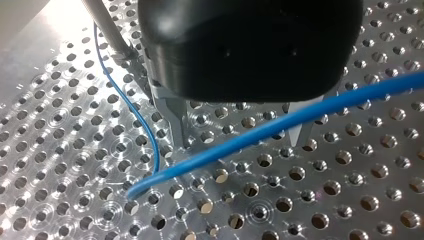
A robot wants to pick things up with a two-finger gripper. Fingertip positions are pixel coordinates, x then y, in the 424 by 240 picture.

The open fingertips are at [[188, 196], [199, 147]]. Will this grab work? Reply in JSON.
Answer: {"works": true}

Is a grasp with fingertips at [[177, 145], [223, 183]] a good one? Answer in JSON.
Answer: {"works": false, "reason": "finger_hits_object"}

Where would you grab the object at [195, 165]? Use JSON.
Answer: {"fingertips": [[194, 198], [200, 141]]}

